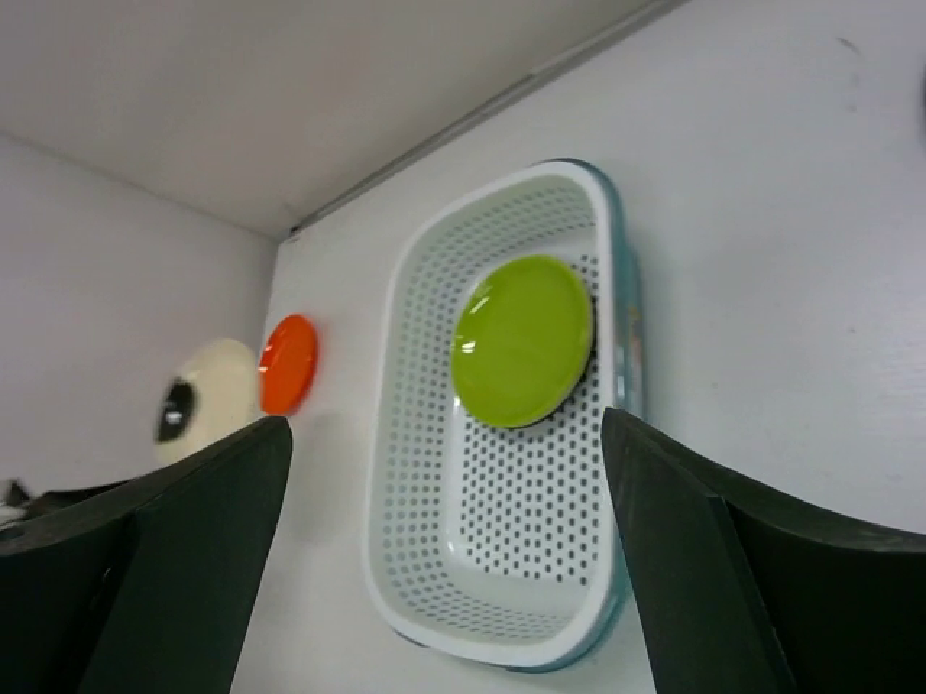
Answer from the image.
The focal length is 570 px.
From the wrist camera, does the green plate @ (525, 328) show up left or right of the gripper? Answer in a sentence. Compared with the jaws, the green plate is off to the right.
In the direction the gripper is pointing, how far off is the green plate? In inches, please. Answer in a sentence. The along-axis distance from the fingertips to the green plate works out to 9.7 inches.
